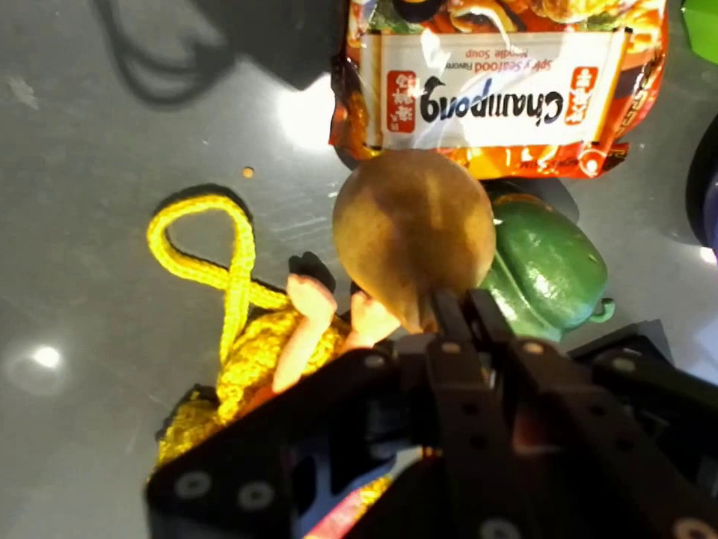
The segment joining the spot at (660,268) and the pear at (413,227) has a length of 0.255m.
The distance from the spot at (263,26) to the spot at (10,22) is 0.125m.
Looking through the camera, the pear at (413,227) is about 0.180m away.
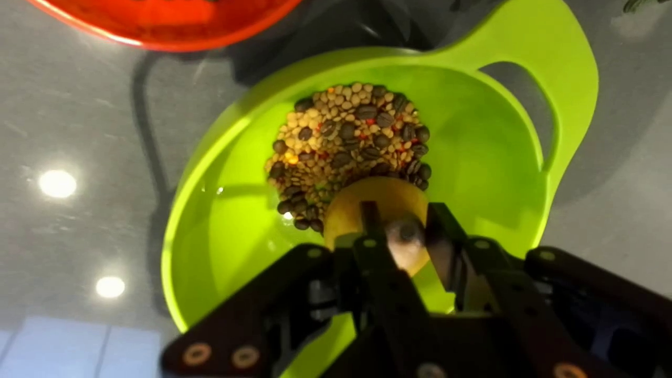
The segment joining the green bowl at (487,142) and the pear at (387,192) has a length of 0.063m.
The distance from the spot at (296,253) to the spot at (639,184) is 0.371m.
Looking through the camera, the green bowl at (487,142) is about 0.209m away.
